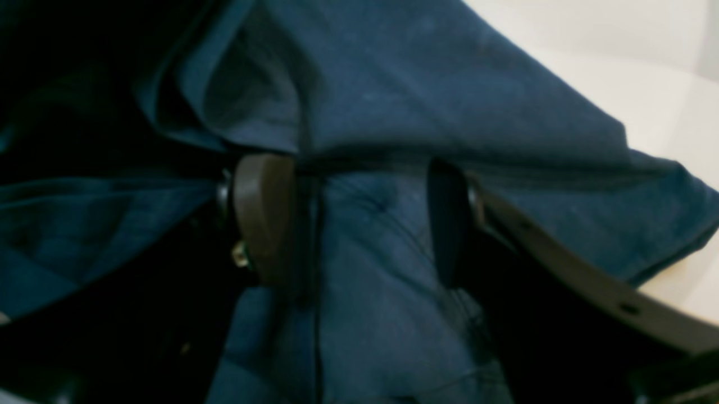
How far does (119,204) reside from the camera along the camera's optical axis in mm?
103

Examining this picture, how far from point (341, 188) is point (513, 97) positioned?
0.237ft

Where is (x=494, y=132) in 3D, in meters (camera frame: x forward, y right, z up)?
(0.112, 0.049, 0.026)

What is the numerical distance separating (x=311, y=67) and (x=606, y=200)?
0.13 meters

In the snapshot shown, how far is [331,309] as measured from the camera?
0.12 m

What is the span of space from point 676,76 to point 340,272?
0.20 meters

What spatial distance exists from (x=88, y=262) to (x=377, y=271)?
10.0cm

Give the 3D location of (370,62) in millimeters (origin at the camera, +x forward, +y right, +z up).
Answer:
(108, 3, 50)

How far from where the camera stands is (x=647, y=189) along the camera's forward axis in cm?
13.2

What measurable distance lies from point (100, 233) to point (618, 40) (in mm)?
238

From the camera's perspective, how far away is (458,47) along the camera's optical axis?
112 mm

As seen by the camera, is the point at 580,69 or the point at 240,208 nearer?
the point at 240,208

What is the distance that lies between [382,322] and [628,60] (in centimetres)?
17.6

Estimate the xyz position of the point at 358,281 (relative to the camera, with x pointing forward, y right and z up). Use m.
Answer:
(0.119, -0.001, -0.031)

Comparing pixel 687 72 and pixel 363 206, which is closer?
pixel 363 206

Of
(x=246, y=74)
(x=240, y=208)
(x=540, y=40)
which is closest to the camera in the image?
(x=240, y=208)

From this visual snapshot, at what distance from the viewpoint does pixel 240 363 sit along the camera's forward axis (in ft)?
0.38

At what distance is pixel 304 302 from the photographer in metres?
0.12

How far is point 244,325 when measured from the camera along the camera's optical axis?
11.3 centimetres

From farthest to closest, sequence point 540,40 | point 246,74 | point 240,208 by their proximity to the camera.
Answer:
point 540,40 > point 246,74 > point 240,208

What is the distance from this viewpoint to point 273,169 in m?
0.09

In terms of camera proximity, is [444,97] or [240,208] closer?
[240,208]

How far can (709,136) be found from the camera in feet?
0.56
